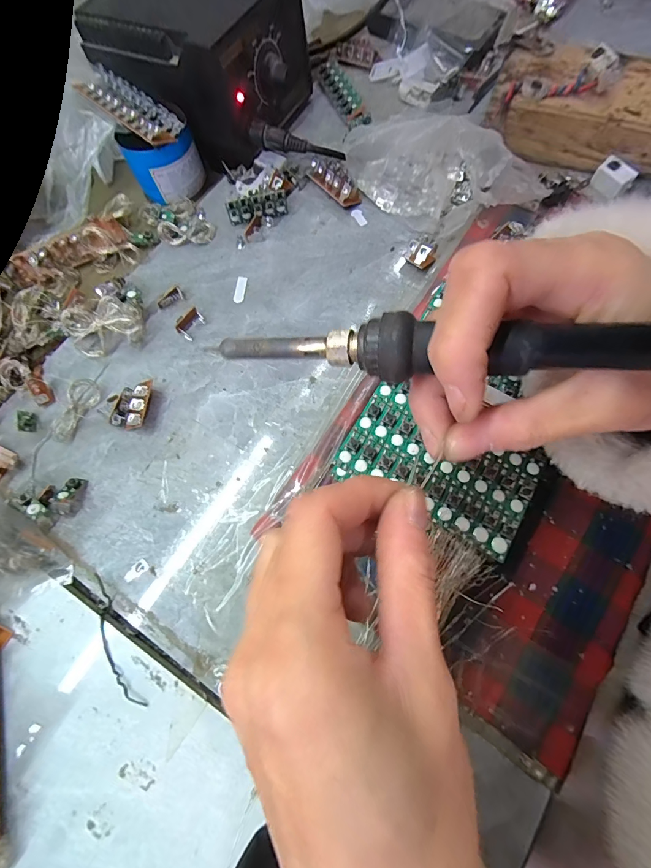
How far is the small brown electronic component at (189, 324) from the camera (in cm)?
26.9
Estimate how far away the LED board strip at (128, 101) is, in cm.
28.2
